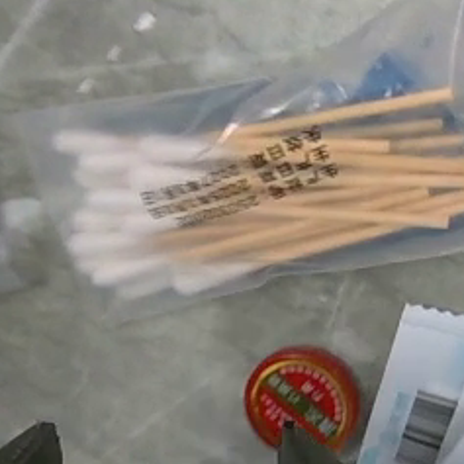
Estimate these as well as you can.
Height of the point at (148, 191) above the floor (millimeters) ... 16
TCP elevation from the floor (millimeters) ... 42
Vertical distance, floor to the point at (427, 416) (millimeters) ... 0
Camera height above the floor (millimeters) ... 167
